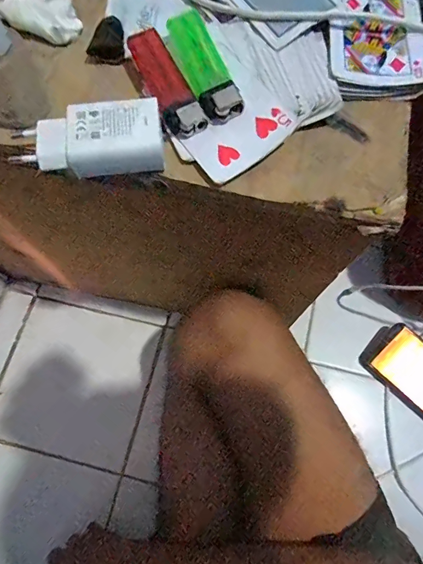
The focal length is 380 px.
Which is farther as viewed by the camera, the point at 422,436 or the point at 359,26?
the point at 422,436

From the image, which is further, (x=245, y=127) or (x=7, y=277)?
(x=7, y=277)

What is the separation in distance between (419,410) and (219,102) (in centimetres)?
47.9

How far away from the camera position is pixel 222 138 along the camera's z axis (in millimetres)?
234

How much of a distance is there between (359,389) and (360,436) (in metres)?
0.061

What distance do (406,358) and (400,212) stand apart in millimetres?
351

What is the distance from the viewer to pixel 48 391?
54.1 cm

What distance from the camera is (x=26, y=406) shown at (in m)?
0.524

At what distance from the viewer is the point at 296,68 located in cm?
24.4

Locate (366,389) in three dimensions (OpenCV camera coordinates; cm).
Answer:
(21.4, 14.9, 51.3)

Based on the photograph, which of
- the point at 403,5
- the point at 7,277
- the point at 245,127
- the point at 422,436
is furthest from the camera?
the point at 7,277

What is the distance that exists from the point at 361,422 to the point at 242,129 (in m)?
0.434

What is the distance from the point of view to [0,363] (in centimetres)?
55.7

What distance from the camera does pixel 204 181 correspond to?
0.231m

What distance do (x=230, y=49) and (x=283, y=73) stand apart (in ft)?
0.126

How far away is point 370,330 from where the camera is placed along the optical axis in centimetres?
54.4

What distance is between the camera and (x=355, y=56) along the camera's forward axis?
9.78 inches

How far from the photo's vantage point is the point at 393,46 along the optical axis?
0.831 feet

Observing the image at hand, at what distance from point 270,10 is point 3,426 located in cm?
55.3

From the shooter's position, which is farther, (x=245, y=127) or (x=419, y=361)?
(x=419, y=361)

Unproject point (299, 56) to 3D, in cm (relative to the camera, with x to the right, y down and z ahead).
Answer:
(5.7, -14.5, 24.7)

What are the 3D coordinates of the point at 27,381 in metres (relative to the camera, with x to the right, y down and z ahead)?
(-0.264, 0.143, 0.536)

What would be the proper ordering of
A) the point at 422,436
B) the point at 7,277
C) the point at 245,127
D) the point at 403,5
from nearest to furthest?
the point at 245,127
the point at 403,5
the point at 422,436
the point at 7,277
